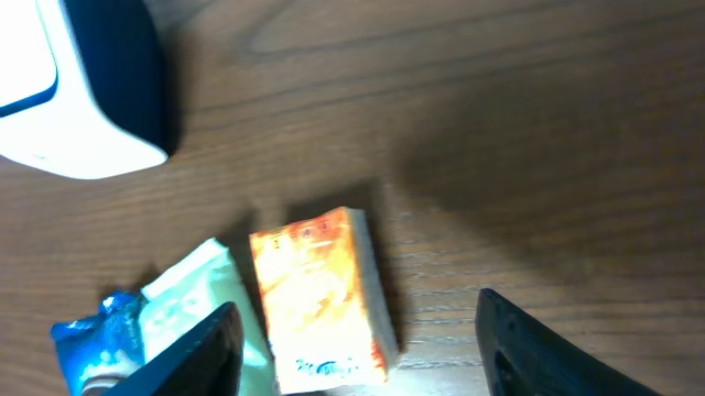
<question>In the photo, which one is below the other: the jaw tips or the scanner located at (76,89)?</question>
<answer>The jaw tips appear below the scanner located at (76,89) in the photo.</answer>
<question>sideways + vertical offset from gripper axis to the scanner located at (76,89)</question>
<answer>You'd move 133 millimeters to the left and 47 millimeters up.</answer>
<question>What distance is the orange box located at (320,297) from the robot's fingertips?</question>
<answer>Around 57 millimeters, I'd say.</answer>
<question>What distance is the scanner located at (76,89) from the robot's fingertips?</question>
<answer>Around 176 millimeters, I'd say.</answer>
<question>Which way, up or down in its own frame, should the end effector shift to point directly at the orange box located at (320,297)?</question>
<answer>It's down.</answer>
